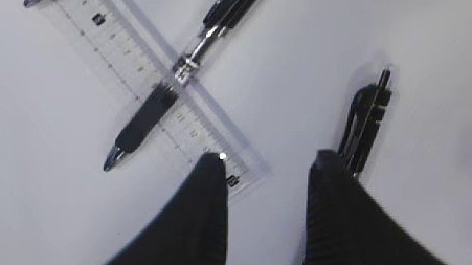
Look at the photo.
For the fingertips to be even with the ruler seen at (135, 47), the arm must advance 0.128m.
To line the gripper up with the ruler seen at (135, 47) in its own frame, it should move 0.058m to the left and 0.024m down.
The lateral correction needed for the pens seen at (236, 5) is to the left.
